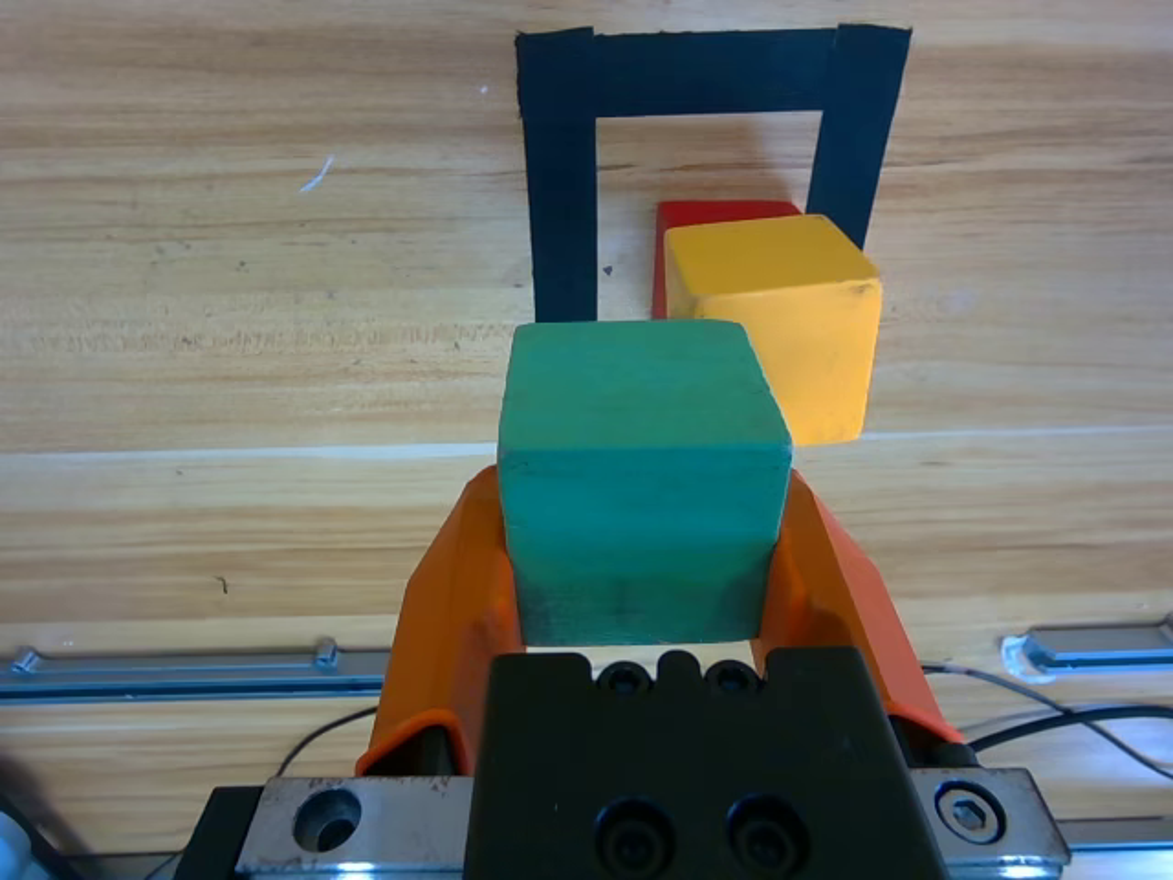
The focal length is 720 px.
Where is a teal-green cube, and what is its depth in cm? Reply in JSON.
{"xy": [646, 444], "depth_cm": 9.8}
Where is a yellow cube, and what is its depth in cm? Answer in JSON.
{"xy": [792, 279], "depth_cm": 14.4}
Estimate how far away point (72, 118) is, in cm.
19.2
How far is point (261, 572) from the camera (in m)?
0.298
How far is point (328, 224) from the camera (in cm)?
21.2
